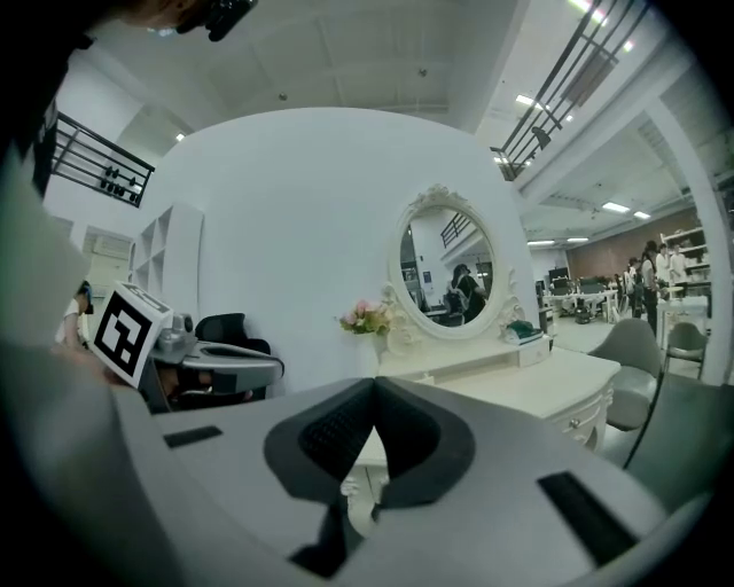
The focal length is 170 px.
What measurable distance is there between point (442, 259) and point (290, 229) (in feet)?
2.58

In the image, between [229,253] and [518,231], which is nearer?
[518,231]

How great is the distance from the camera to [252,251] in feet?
2.77

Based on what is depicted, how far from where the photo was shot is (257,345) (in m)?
0.76

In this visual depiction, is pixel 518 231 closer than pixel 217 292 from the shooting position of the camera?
Yes

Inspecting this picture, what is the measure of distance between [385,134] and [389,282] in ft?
3.13

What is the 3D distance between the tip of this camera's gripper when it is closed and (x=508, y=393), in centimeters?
60.9

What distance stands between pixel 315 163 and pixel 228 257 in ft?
2.52

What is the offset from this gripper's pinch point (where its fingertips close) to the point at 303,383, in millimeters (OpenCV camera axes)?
(-325, 395, 658)

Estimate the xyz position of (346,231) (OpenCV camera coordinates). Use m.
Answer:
(-0.117, -0.302, 0.815)

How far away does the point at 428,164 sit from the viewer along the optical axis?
2.680ft

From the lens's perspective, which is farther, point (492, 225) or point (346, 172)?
point (346, 172)

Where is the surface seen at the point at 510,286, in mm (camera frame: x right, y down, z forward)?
(667, -32, 694)

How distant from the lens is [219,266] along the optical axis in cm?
85.9

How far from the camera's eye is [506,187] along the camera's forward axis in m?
0.78

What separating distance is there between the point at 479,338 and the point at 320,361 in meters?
0.74

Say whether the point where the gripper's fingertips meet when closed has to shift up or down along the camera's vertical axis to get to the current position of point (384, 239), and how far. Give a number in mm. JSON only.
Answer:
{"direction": "up", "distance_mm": 307}

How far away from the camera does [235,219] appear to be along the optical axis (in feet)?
2.89

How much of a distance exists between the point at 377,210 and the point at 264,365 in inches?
32.75

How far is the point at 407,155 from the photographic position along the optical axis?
32.73 inches

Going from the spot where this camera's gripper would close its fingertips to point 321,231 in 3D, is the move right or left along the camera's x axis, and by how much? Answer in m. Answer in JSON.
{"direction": "left", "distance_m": 0.239}

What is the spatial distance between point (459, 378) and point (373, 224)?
2.577ft

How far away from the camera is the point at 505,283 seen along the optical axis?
70.0 cm

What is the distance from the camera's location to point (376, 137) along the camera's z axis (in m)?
0.86

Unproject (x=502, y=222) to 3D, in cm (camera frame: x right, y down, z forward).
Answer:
(70.6, -37.3, 75.9)
